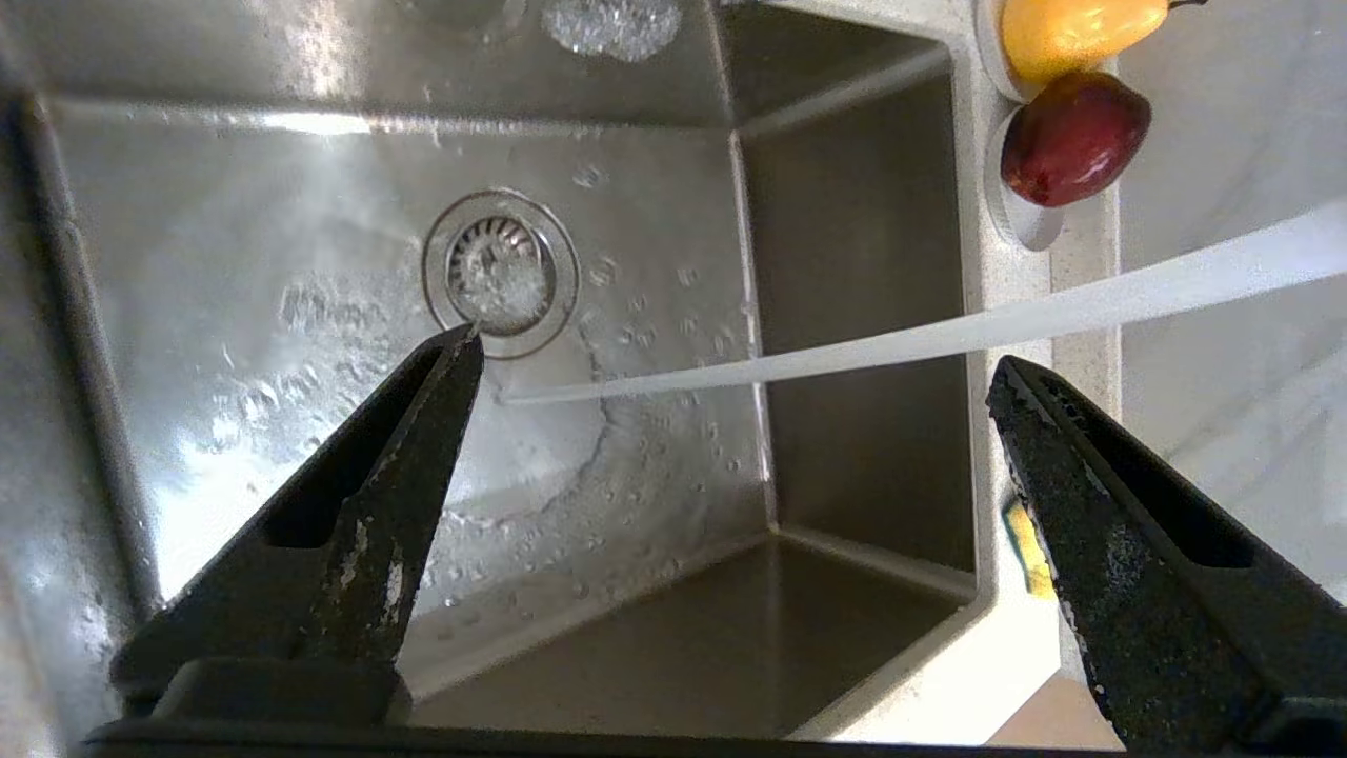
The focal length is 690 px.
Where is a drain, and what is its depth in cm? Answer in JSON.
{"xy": [498, 272], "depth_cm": 50.7}
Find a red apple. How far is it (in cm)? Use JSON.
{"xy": [1078, 130], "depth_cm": 45.5}
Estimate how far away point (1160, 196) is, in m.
0.510
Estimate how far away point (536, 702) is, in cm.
45.6
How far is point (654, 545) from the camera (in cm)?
60.2
